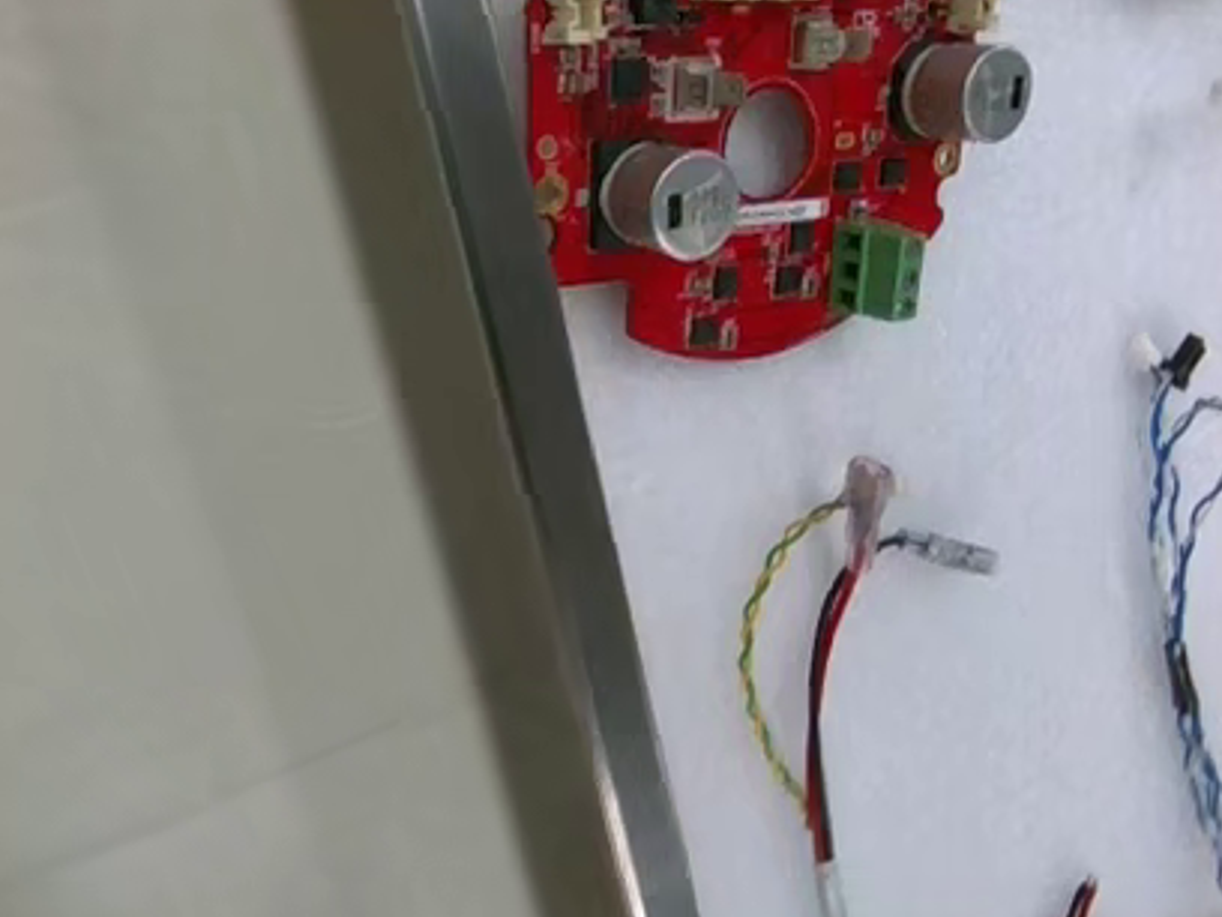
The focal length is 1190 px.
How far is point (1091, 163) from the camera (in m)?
0.25
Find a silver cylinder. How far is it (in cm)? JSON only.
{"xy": [681, 205], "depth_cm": 17.6}
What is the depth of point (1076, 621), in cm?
28.1
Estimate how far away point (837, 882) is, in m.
0.26
